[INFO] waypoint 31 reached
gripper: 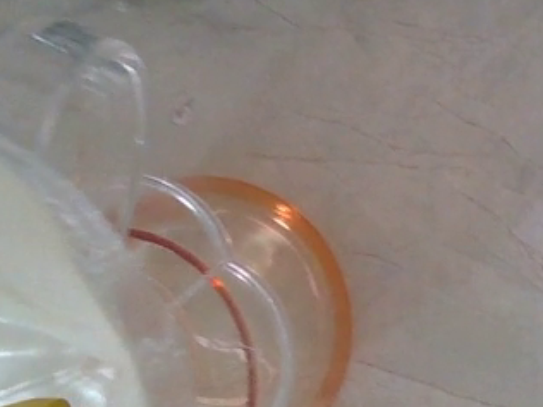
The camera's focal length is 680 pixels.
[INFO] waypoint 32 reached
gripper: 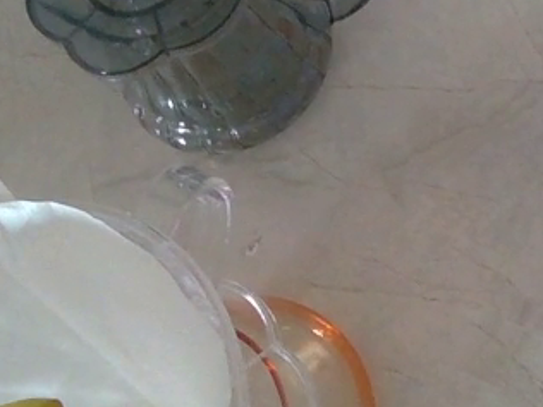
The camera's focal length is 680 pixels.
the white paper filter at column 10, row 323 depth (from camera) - 182 mm.
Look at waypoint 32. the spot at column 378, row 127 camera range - 321 mm.
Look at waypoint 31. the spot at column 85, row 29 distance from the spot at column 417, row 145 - 135 mm.
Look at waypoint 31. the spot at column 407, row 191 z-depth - 239 mm.
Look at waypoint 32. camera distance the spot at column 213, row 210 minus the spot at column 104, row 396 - 131 mm.
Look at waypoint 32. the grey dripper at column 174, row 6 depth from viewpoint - 252 mm.
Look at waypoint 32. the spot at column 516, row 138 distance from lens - 299 mm.
